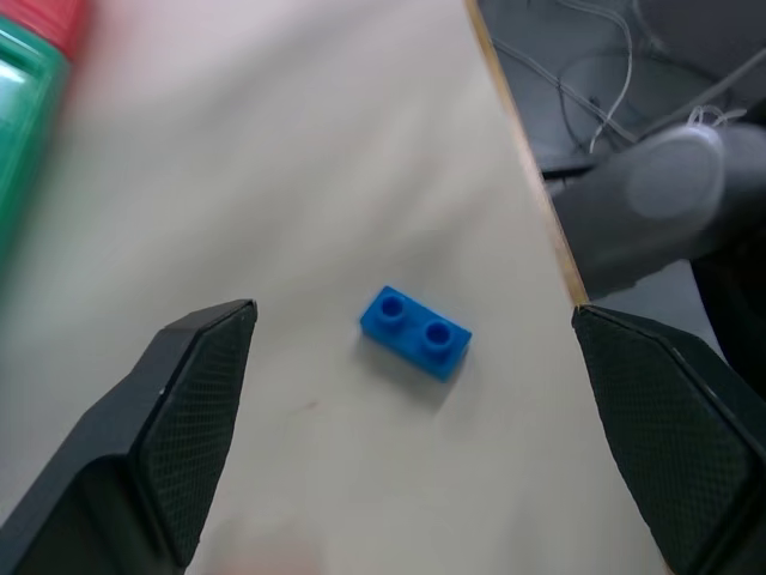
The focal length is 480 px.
[request] Measure longest side of the blue block located at (429,340). Measure in cm.
[reply] 3.2 cm
[request] In the real world, how wide is the blue block located at (429,340)? Measure in cm.
[reply] 1.7 cm
